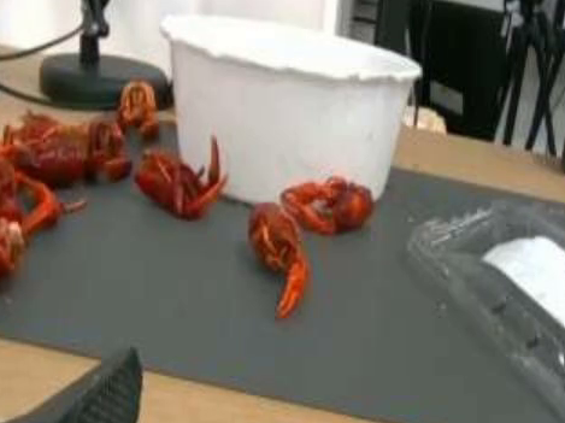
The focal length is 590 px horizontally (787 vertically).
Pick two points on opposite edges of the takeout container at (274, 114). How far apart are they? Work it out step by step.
Actual size: about 17.9 cm
Edges: (176, 102), (397, 129)
Size in pixels = sqrt((397 - 176)^2 + (129 - 102)^2) = 223 px
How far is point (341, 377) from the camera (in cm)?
30.0
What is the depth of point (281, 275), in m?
0.379
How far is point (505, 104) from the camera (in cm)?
242.9
